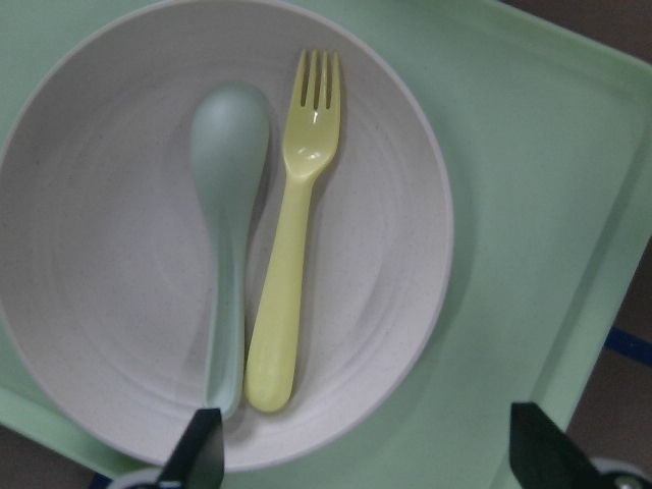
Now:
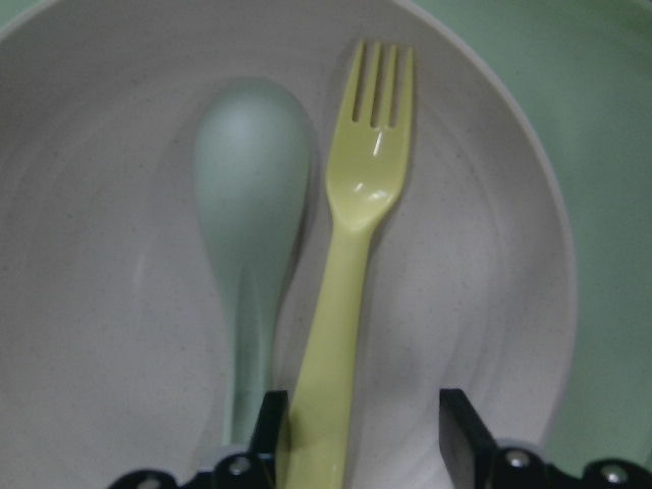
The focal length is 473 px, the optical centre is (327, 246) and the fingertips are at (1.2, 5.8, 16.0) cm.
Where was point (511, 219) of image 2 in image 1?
[415, 171]
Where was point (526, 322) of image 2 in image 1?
[428, 247]
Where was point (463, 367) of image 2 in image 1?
[386, 284]
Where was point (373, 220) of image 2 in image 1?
[314, 173]
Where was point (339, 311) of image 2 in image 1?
[290, 238]
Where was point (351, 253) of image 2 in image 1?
[299, 196]
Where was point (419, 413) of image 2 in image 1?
[354, 320]
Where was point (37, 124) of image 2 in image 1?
[89, 116]
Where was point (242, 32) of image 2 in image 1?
[224, 48]
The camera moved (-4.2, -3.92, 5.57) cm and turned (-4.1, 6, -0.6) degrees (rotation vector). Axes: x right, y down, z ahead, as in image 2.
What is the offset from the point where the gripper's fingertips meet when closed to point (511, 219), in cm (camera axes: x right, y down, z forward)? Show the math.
Match in image 1: (415, 171)
Lens distortion: small
Without the rotation = (415, 171) rotated by (4.1, -6, 0.6) degrees = (366, 138)
Disparity in x = 366 - 511 = -145 px
Pixels from centre = 366 - 327 = 39 px
Depth = (focal length * move right - pixels from centre * move ahead) / disparity = (473 * (-4.2) - 39 * 5.57) / (-145) = (-1986.6 - 217.23) / (-145) = -2203.83 / (-145) = 15.2 cm
Right of the camera = (x - centre x) * depth / focal length = (511 - 327) * 15.2 / 473 = 5.9 cm
Down from the camera = (y - centre y) * depth / focal length = (219 - 246) * 15.2 / 473 = -0.9 cm
From the fingertips = (right, down, depth) - fingertips = (5.9, -0.9, 15.2) - (1.2, 5.8, 16.0) = (4.7, -6.7, -0.8) cm
If I closed now, would that point be between the fingertips? no
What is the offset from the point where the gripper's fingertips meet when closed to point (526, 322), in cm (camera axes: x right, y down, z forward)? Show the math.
Match in image 1: (428, 247)
Lens distortion: small
Without the rotation = (428, 247) rotated by (4.1, -6, 0.6) degrees = (377, 214)
Disparity in x = 377 - 526 = -149 px
Pixels from centre = 377 - 327 = 50 px
Depth = (focal length * move right - pixels from centre * move ahead) / disparity = (473 * (-4.2) - 50 * 5.57) / (-149) = (-1986.6 - 278.5) / (-149) = -2265.1 / (-149) = 15.2 cm
Right of the camera = (x - centre x) * depth / focal length = (526 - 327) * 15.2 / 473 = 6.4 cm
Down from the camera = (y - centre y) * depth / focal length = (322 - 246) * 15.2 / 473 = 2.4 cm
From the fingertips = (right, down, depth) - fingertips = (6.4, 2.4, 15.2) - (1.2, 5.8, 16.0) = (5.2, -3.4, -0.8) cm
If I closed now, would that point be between the fingertips? no
